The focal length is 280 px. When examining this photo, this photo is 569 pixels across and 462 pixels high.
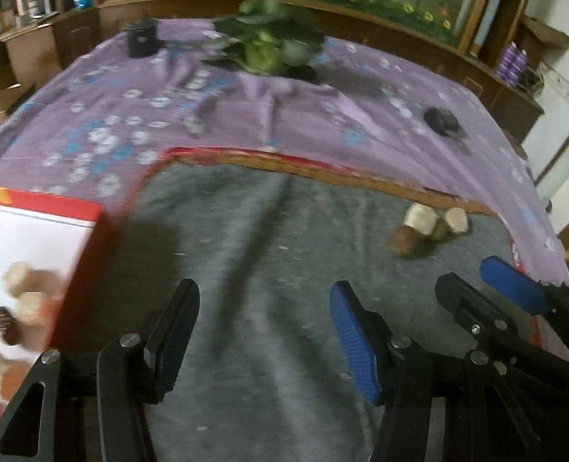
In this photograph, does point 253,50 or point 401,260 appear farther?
point 253,50

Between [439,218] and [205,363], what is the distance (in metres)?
0.218

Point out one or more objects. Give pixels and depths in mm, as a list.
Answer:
- purple flowered cloth [175,113]: 283 mm
- leafy green plant [267,43]: 315 mm
- grey mat [267,287]: 186 mm
- red box [92,213]: 168 mm
- black cup [142,37]: 344 mm

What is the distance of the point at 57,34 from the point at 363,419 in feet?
5.367

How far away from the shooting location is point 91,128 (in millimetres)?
255

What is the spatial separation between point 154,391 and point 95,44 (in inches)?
62.94

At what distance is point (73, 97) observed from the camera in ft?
0.937

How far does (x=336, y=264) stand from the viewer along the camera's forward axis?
8.09 inches

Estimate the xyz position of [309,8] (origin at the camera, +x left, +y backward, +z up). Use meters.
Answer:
(-0.127, -0.917, 0.929)

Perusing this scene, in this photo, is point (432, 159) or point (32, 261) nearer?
point (32, 261)

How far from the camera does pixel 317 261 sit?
204 mm

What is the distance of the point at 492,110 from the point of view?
106.7 cm

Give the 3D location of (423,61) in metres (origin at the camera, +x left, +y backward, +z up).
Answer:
(-0.703, -1.081, 0.816)

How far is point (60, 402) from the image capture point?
46mm

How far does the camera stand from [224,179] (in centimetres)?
22.6

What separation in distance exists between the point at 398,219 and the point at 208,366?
0.193m

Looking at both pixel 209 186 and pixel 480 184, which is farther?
pixel 480 184

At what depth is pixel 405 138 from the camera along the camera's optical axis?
326 millimetres
